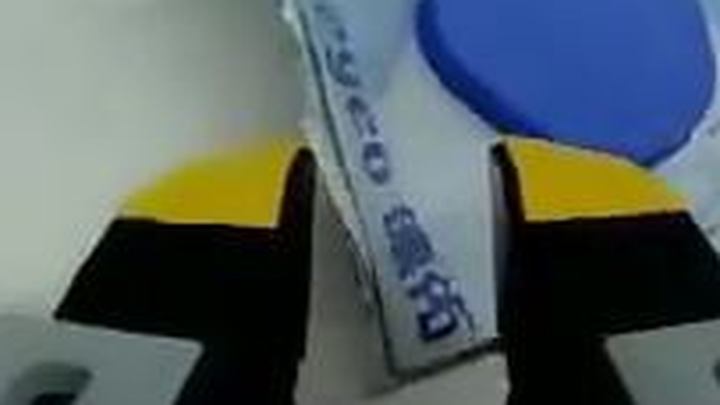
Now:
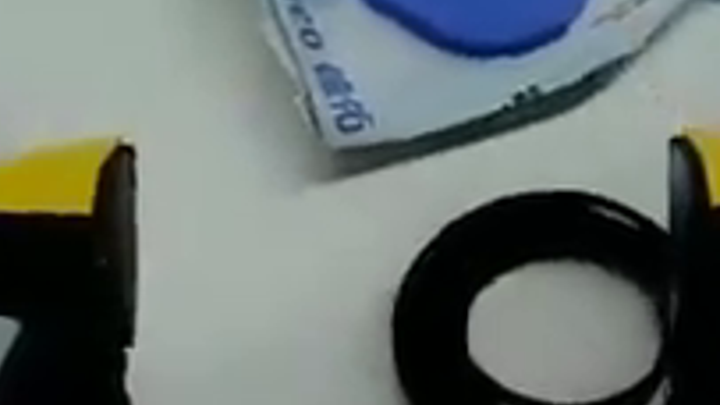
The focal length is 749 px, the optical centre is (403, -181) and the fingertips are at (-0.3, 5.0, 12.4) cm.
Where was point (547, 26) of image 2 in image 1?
[669, 134]
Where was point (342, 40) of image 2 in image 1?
[414, 161]
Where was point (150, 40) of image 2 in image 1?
[112, 109]
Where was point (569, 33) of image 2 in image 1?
[690, 144]
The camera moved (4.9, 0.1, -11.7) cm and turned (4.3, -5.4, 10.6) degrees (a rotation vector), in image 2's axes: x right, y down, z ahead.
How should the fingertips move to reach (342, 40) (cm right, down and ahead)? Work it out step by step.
Same point in image 1: (414, 161)
Lens distortion: noticeable, but triangulation still works here
Corrected for the turn = (414, 161) rotated by (-4.3, 5.4, -10.6) degrees = (558, 220)
Shift in x = 558 − 342 = 216 px
Pixels from centre = 558 − 403 = 155 px
Depth = (focal length × move right − pixels from centre × move ahead) ÷ shift = (749 × 4.9 − 155 × (-11.7)) ÷ 216 = (3670.1 − (-1813.5)) ÷ 216 = 5483.6 ÷ 216 = 25.4 cm
Right of the camera ≈ -2.1 cm
Down from the camera ≈ 7.8 cm
From the fingertips = (right, down, depth) − fingertips = (-2.1, 7.8, 25.4) − (-0.3, 5.0, 12.4) = (-1.8, 2.8, 13.0) cm
If I closed now, would that point be between the fingertips? no
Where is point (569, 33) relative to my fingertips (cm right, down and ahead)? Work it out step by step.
Same point in image 1: (690, 144)
Lens distortion: too large to triangulate
Depth by eye ≈ 29.3 cm
Right of the camera ≈ 6.8 cm
Down from the camera ≈ 8.8 cm
From the fingertips = (right, down, depth) − fingertips = (6.8, 8.8, 29.3) − (-0.3, 5.0, 12.4) = (7.1, 3.8, 16.9) cm
If I closed now, would that point be between the fingertips? no
